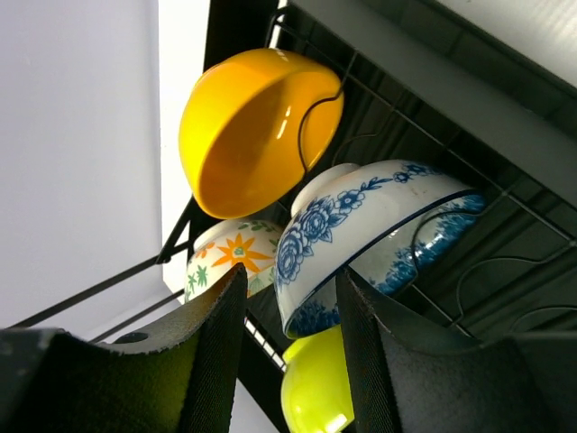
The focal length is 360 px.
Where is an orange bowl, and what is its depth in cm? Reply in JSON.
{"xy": [244, 135], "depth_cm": 23.5}
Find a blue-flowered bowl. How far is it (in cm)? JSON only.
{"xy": [361, 217], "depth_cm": 14.0}
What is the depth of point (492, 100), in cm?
15.5
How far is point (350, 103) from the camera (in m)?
0.236
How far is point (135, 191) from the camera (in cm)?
60.0
